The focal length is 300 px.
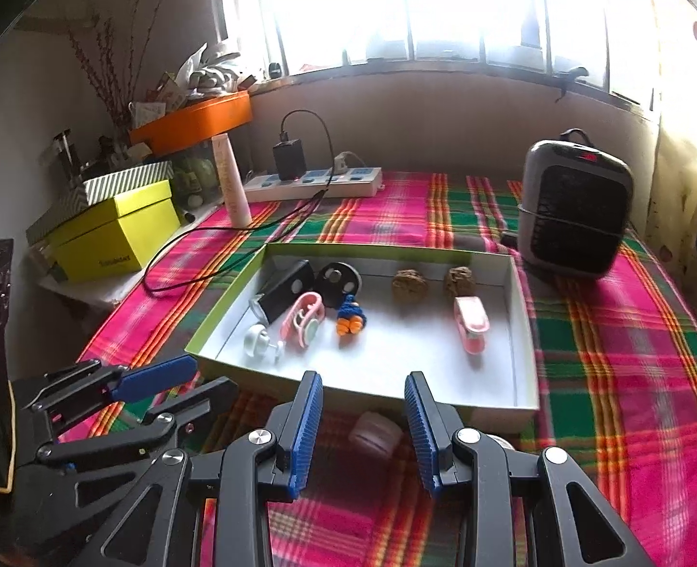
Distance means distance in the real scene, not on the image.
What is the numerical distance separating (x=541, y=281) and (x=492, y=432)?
170mm

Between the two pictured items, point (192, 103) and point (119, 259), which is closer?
point (119, 259)

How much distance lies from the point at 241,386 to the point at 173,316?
14.9 centimetres

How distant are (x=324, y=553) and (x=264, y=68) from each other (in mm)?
802

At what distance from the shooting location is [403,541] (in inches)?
4.41

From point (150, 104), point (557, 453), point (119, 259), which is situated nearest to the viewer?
point (557, 453)

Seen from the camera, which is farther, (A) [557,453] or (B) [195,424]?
(B) [195,424]

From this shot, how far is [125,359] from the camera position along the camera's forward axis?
0.246m

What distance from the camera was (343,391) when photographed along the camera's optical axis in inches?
6.22

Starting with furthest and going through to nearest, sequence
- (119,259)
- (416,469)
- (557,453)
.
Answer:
(119,259) > (416,469) > (557,453)

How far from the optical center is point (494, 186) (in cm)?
44.1

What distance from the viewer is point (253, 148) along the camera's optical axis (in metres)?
0.642

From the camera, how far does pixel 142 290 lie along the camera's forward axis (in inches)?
13.50

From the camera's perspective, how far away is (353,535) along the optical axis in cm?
11.9

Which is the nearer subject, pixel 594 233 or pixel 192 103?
pixel 594 233

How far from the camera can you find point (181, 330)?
26.7 centimetres

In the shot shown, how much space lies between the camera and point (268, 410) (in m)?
0.189

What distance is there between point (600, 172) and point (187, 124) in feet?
2.040

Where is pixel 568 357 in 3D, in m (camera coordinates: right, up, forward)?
(0.172, -0.055, 0.181)

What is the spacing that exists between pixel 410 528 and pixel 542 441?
0.099 metres

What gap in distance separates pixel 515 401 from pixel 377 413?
0.310 feet

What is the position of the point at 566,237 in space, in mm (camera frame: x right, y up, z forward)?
(203, 47, 222)

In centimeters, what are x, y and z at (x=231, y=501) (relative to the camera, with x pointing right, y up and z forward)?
(-2.8, -4.9, 5.0)
